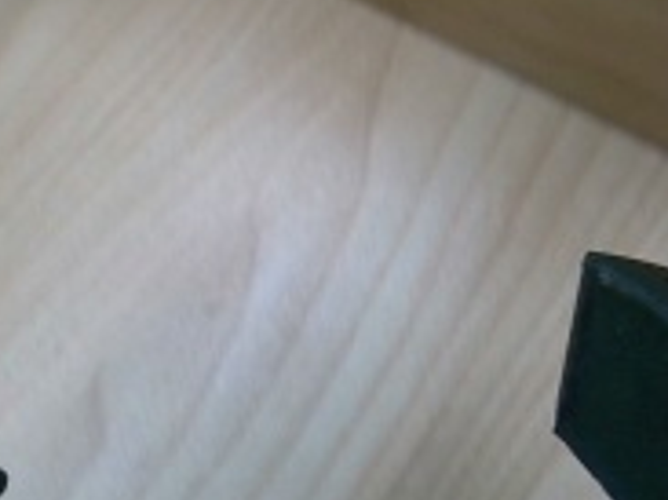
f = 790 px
Operator: Could you estimate how far the box at x=615, y=9 is from the camera?
1) 0.150 metres
2) 0.315 metres
3) 0.072 metres
4) 0.660 metres
Robot: 1) 0.150 metres
Operator: Please tell me the depth of pixel x=144, y=56 as seen from the camera.
1) 0.946 metres
2) 2.025 metres
3) 0.442 metres
4) 0.206 metres
Robot: 4) 0.206 metres
Operator: nearer the camera? pixel x=231, y=330 or pixel x=38, y=5
1) pixel x=38, y=5
2) pixel x=231, y=330
Robot: 2) pixel x=231, y=330
Operator: I'm trying to tell which is farther from the camera, pixel x=366, y=297 or pixel x=239, y=52.
1) pixel x=366, y=297
2) pixel x=239, y=52
Robot: 2) pixel x=239, y=52
Operator: Where along the depth axis is pixel x=27, y=155, counting from the camera?
1) 0.337 metres
2) 0.572 metres
3) 0.198 metres
Robot: 3) 0.198 metres
